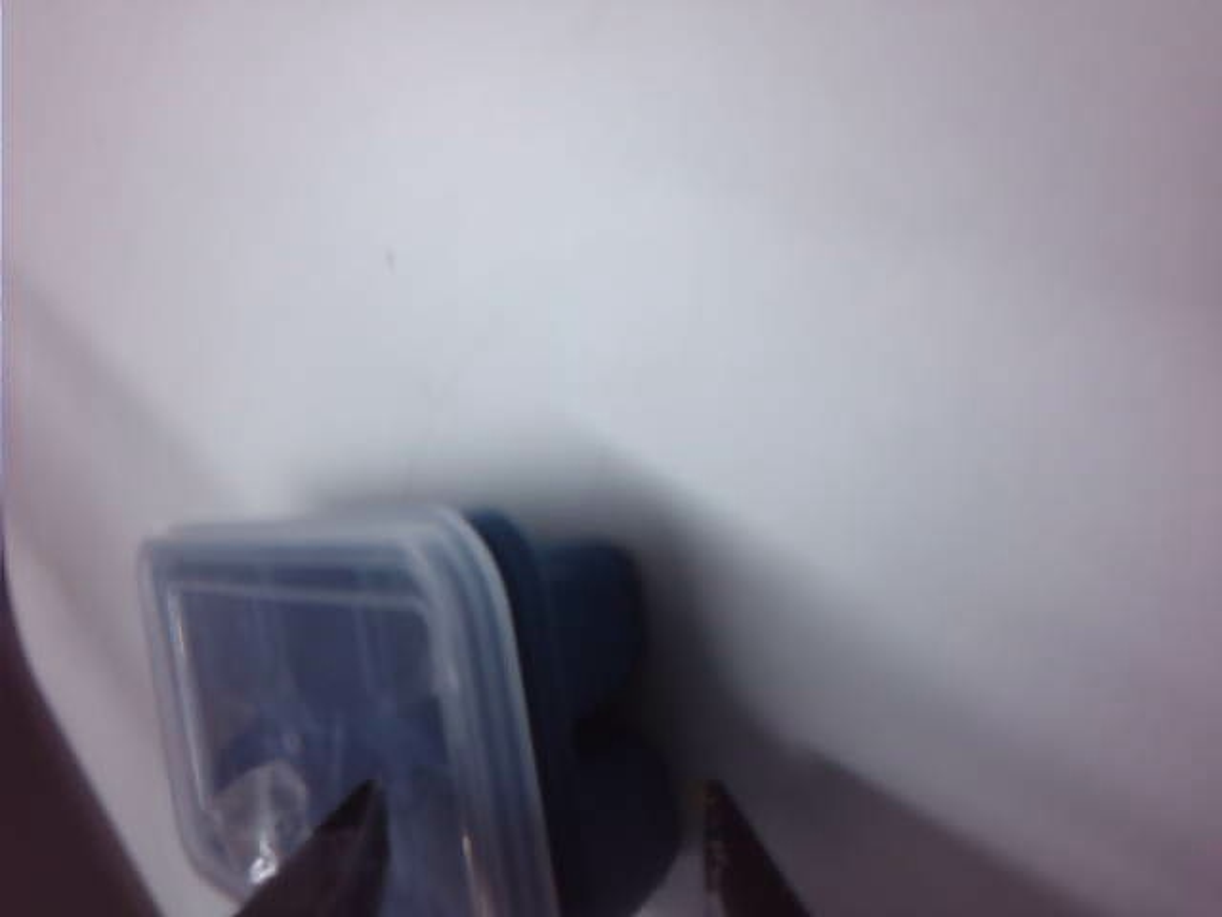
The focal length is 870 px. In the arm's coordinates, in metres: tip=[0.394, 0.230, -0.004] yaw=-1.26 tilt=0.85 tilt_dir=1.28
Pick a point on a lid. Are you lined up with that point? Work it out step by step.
Lid: at (350, 635)
Going straight down, the gripper lands at: (540, 793)
Offset right in the picture: about -0.032 m
Offset up in the picture: about 0.012 m
Picture right, in the arm's axes = (cos(yaw), sin(yaw)) = (cos(-1.26), sin(-1.26)) = (0.306, -0.952)
Picture up, in the arm's axes = (-sin(yaw), cos(yaw)) = (0.952, 0.306)
Move = offset right * picture right + offset up * picture up = -0.032 * (0.306, -0.952) + 0.012 * (0.952, 0.306) = (0.002, 0.034) m
New position = tip + move = (0.394, 0.230) + (0.002, 0.034) = (0.396, 0.264) m
Distance to move = sqrt(0.002^2 + 0.034^2) = 0.034 m
Lined up (within 0.02 m)? 0.034 >= 0.02, so no
